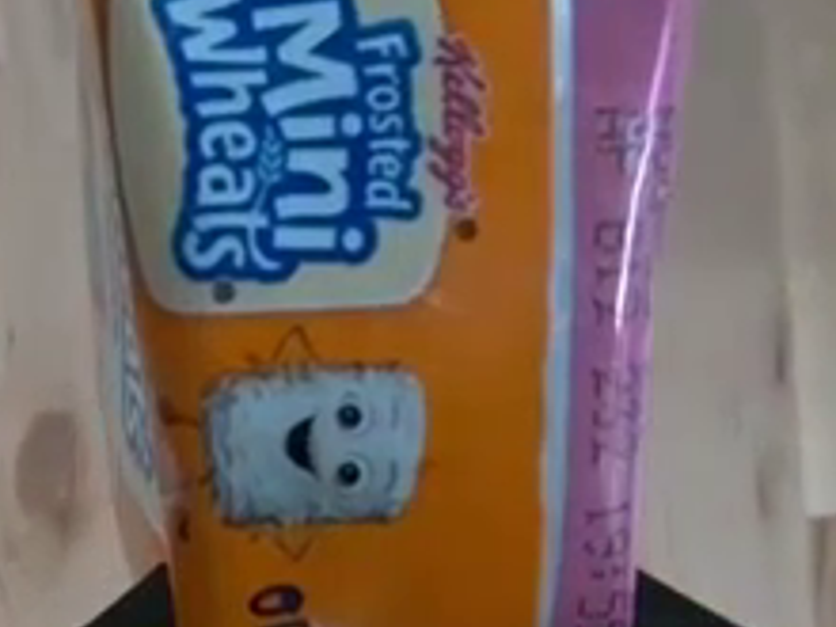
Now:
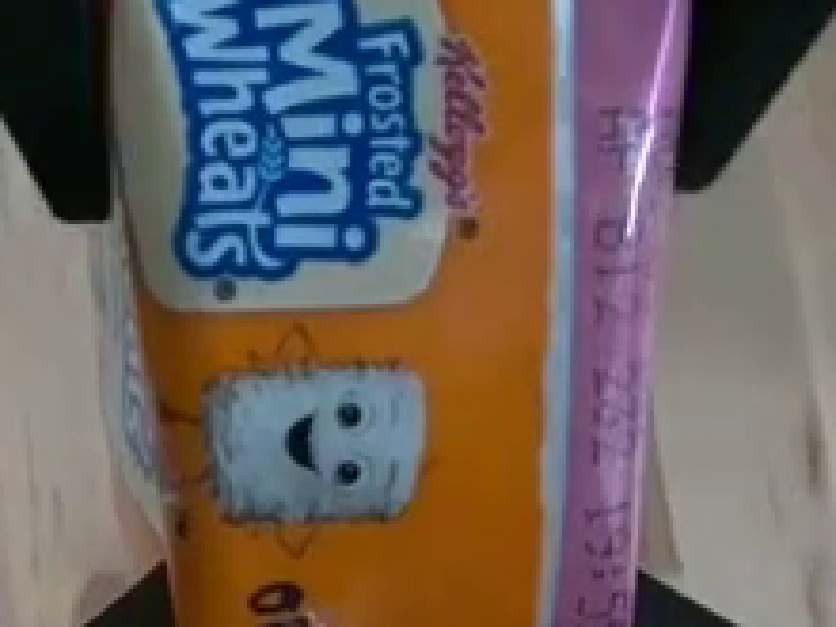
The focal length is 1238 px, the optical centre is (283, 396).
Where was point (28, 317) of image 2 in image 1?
out of view
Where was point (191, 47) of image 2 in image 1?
moved
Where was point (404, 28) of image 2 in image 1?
moved
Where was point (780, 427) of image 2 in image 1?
[750, 322]
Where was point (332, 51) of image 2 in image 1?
moved
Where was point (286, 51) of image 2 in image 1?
moved
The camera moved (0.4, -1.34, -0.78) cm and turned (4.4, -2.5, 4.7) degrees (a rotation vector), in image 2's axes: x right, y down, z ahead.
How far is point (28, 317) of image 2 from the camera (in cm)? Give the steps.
Same point in image 1: out of view, so can't triangulate
Depth ≈ 34.2 cm
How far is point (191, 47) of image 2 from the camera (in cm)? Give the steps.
Same point in image 1: it moved, so can't triangulate
Depth ≈ 7.4 cm
